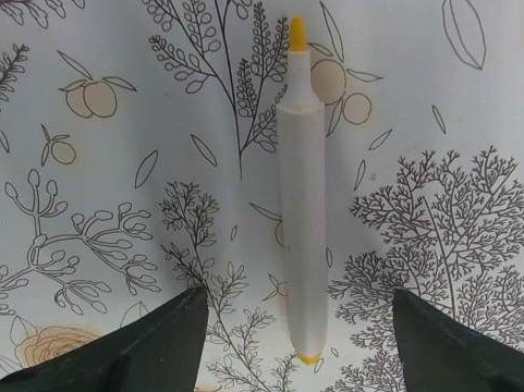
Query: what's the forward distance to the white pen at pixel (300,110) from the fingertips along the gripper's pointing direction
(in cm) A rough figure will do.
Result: Approx. 2 cm.
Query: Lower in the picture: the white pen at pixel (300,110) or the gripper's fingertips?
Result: The gripper's fingertips.
